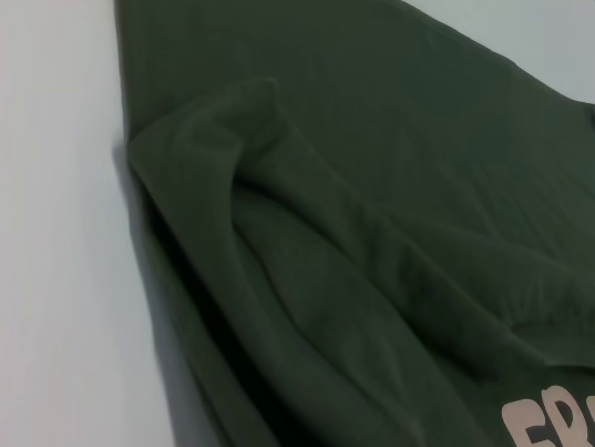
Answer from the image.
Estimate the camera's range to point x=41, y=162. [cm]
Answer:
approx. 23.1 cm
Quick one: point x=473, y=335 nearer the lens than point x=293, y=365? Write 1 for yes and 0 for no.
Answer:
0
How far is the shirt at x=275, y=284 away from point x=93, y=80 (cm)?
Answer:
approx. 10.9 cm
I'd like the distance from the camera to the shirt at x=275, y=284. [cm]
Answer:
approx. 26.1 cm
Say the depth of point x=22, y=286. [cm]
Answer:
approx. 20.1 cm
